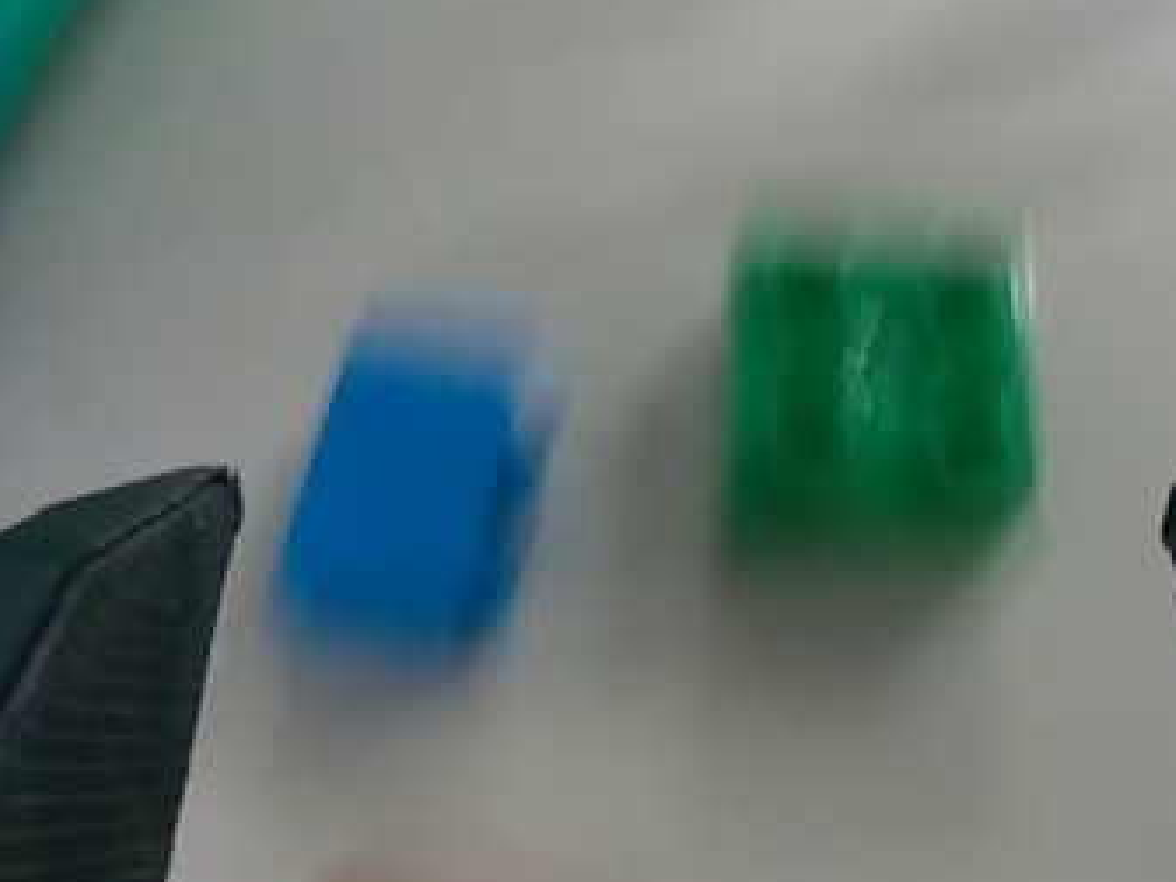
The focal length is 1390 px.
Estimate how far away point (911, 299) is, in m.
0.157
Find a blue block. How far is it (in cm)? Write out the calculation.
Position in the image: (411, 526)
Opposite edges: (313, 460), (526, 517)
Size in the image = √((526 - 313)² + (517 - 460)²) = 220 px
Real size ≈ 2.4 cm
Distance from the camera = focal length × real size / size in the image = 1390 × 2.4 / 220 = 15.2 cm
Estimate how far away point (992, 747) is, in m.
0.141
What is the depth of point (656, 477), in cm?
15.9
